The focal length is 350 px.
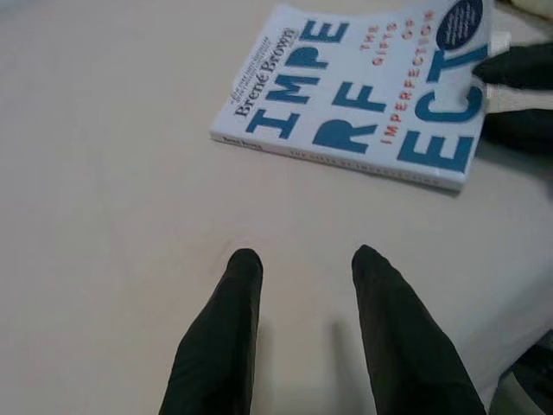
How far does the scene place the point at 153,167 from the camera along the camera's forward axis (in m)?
0.295

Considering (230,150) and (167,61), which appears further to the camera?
(167,61)

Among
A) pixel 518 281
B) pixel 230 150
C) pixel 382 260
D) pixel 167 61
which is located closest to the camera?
pixel 382 260

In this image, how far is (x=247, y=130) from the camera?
0.281 m

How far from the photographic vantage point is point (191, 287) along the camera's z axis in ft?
0.717

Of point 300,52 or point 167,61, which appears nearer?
point 300,52

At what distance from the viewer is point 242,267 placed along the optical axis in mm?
93

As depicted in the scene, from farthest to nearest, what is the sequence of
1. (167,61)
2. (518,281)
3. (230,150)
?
(167,61)
(230,150)
(518,281)

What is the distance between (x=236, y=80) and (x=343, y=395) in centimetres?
25.3

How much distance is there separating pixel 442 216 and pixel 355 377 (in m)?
0.105

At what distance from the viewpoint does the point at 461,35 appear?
22.7 centimetres

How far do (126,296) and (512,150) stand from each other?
26.2 centimetres

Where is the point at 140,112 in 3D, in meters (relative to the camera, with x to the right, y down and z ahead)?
(-0.138, -0.093, 0.349)

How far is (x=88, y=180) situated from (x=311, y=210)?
0.204 meters

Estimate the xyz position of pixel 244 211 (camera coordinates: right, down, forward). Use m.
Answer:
(-0.023, 0.003, 0.243)

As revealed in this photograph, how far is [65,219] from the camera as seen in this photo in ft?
0.931

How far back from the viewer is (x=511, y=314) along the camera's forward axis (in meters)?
0.179

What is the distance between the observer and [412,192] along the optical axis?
22.0cm

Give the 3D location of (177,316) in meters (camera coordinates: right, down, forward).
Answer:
(-0.061, 0.066, 0.210)

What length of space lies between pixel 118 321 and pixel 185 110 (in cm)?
20.0

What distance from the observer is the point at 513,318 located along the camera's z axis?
179mm

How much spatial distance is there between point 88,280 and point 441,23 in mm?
302

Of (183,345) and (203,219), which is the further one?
(203,219)
